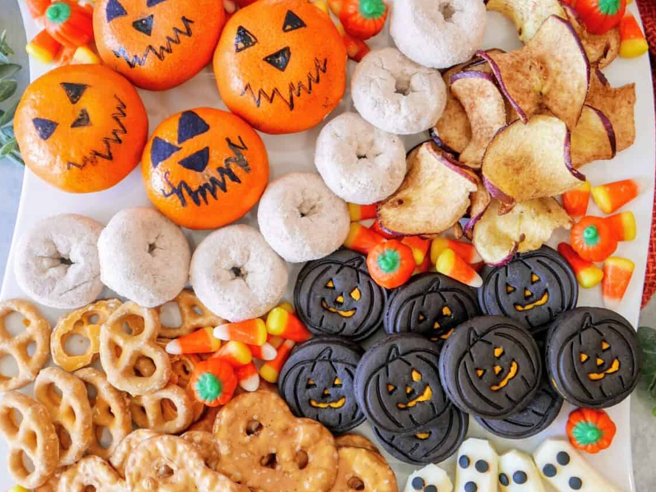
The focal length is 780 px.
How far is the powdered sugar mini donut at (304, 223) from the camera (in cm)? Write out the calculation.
Opposite edges: (257, 218), (349, 218)
True size ~ 4.4 cm
Apparent size = 349 - 257 = 92 px
Distance from the camera = focal length * true size / apparent size = 780 * 4.4 / 92 = 37.3 cm
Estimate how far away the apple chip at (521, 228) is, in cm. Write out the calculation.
Opposite edges: (471, 242), (561, 206)
True size ~ 4.6 cm
Apparent size = sqrt((561 - 471)**2 + (242 - 206)**2) = 97 px
Distance from the camera = focal length * true size / apparent size = 780 * 4.6 / 97 = 37.0 cm
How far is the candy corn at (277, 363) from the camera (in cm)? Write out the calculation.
Opposite edges: (287, 339), (266, 382)
True size ~ 2.4 cm
Apparent size = sqrt((287 - 266)**2 + (382 - 339)**2) = 48 px
Distance from the camera = focal length * true size / apparent size = 780 * 2.4 / 48 = 39.0 cm
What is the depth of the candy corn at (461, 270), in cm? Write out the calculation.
Opposite edges: (435, 261), (482, 282)
True size ~ 2.5 cm
Apparent size = sqrt((482 - 435)**2 + (282 - 261)**2) = 51 px
Distance from the camera = focal length * true size / apparent size = 780 * 2.5 / 51 = 38.2 cm
